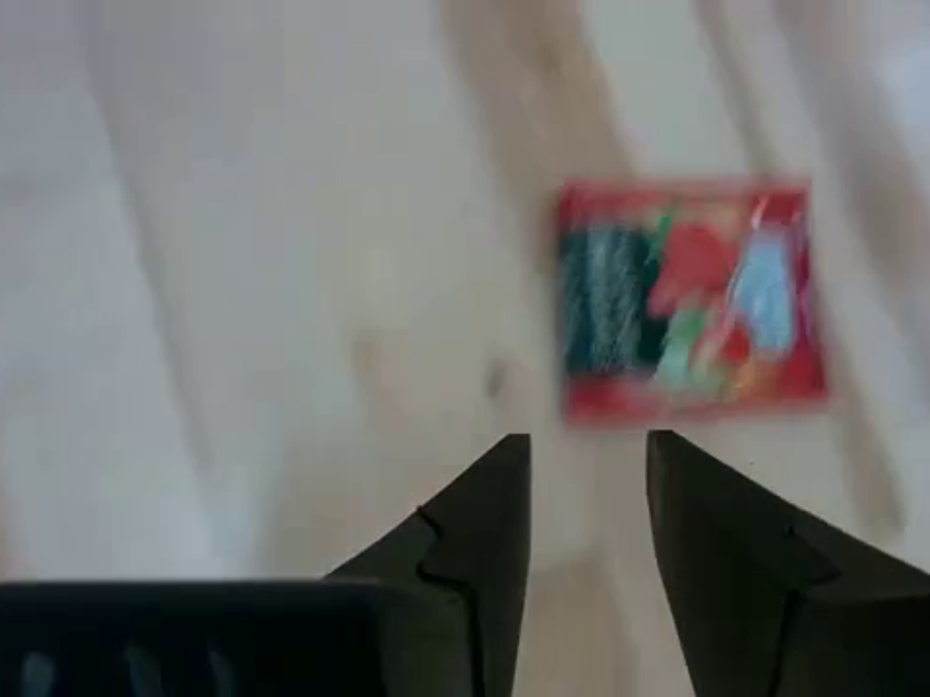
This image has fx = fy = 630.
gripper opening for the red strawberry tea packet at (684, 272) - 7 centimetres.
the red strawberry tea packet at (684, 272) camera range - 17 centimetres.
